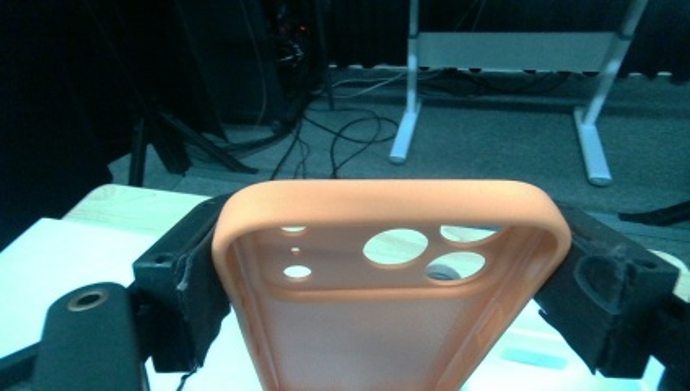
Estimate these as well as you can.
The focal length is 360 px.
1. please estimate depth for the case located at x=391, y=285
approx. 0.09 m
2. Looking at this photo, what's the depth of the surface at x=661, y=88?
approx. 1.70 m
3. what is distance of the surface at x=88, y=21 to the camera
approx. 1.15 m
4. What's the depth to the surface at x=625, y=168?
approx. 1.35 m
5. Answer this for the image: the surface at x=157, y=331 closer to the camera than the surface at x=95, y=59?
yep
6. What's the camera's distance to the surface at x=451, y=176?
approx. 1.42 m
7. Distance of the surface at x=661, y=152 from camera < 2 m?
yep
